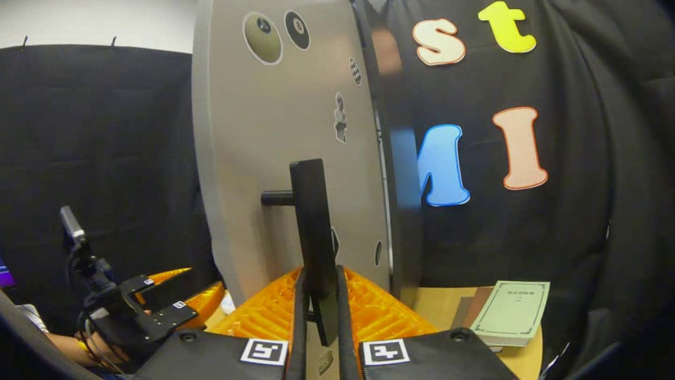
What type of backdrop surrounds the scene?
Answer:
Black fabric curtains
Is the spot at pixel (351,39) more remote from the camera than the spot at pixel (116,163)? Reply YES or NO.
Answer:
NO
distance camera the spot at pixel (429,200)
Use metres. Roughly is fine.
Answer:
about 0.90 m
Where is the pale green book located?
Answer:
The pale green book is on a light wooden surface at the lower right.
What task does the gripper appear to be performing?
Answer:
Grasping a door handle
